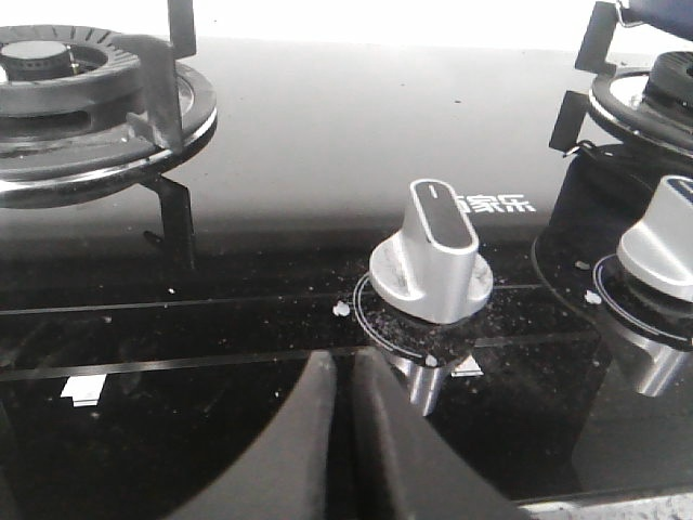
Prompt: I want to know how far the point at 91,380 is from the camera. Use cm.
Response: 16 cm

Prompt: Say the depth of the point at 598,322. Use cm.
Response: 20 cm

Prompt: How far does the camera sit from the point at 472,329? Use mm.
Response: 186 mm

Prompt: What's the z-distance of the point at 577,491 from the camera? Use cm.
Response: 14 cm

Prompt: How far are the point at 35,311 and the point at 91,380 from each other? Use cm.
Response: 4 cm

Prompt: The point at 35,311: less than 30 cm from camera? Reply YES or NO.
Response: YES

